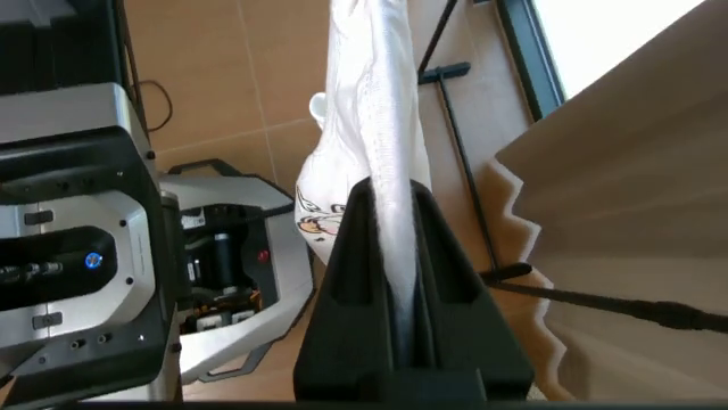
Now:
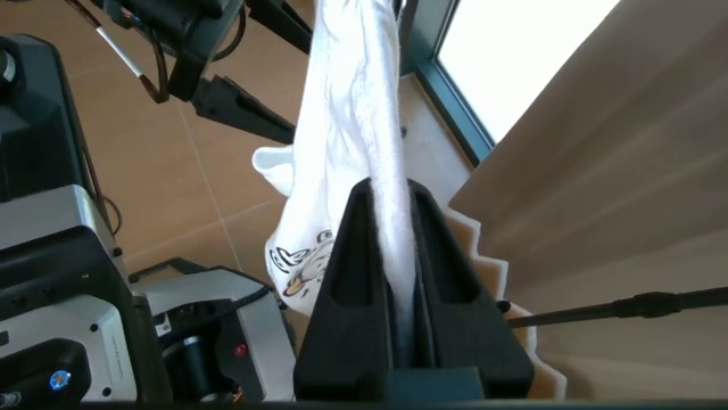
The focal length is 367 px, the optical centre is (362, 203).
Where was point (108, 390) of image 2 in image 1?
[131, 279]
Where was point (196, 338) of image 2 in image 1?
[225, 236]
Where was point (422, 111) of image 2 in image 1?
[493, 47]
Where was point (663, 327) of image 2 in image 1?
[681, 333]
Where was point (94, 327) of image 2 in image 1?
[123, 223]
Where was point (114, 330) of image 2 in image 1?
[140, 229]
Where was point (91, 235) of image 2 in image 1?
[126, 136]
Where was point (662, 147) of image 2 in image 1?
out of view
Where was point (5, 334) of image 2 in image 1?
[49, 213]
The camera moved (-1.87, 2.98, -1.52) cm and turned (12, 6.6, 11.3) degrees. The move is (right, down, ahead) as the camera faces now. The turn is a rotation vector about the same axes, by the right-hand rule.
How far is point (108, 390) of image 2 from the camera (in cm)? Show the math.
Match in image 1: (131, 279)
Lens distortion: small
Without the rotation = (131, 279) rotated by (-12, -6.6, -11.3) degrees = (75, 433)
Parallax in y = 433 - 390 = 43 px
Pixels from centre = 433 - 203 = 230 px
Depth = (focal length · move down - pixels from centre · move ahead) / parallax = (367 · 2.98 - 230 · (-1.52)) / 43 = (1093.66 - (-349.6)) / 43 = 1443.26 / 43 = 33.6 cm
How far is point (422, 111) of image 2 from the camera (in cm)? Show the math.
Match in image 1: (493, 47)
Lens distortion: small
Without the rotation = (493, 47) rotated by (-12, -6.6, -11.3) degrees = (418, 118)
Parallax in y = 118 - 111 = 7 px, too small to triangulate
Depth by eye ≈ 157.9 cm
